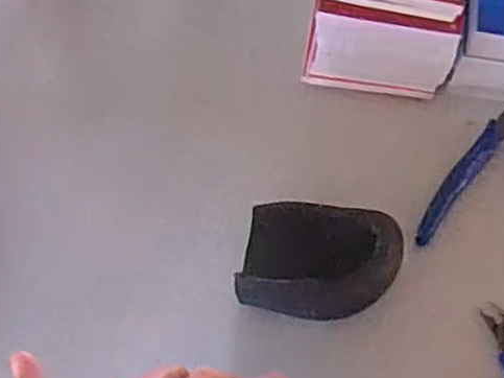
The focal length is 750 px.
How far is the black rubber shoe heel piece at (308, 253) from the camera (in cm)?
41.9
